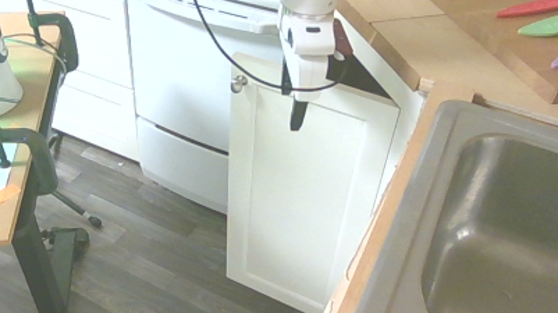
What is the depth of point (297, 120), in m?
0.938
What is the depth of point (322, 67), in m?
0.818
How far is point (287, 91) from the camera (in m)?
1.010
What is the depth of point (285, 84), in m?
1.000
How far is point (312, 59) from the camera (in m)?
0.816
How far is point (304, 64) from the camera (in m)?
0.814
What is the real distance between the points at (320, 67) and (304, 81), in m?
0.032
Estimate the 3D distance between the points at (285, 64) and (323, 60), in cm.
16.1
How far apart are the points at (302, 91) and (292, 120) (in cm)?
11.2
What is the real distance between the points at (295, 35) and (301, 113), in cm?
16.4
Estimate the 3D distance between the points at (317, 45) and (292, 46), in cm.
3.7
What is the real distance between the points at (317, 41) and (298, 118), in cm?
17.5
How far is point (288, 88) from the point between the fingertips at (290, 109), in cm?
4.4
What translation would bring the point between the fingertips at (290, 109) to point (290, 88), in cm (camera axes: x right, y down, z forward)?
0.2, -3.9, 2.1
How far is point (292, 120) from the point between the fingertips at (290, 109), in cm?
5.2
